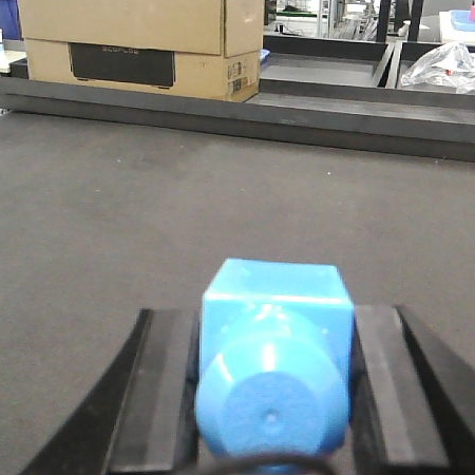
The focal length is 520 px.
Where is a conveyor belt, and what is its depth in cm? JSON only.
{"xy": [93, 211], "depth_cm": 85.0}
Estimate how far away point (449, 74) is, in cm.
163.7
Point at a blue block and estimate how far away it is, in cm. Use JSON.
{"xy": [271, 369], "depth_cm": 9.1}
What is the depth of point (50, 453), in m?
0.075
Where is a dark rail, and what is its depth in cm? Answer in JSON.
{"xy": [356, 127], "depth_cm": 102.7}
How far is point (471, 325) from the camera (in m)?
0.627
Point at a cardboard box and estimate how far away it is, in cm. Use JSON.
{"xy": [135, 32], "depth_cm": 107.8}
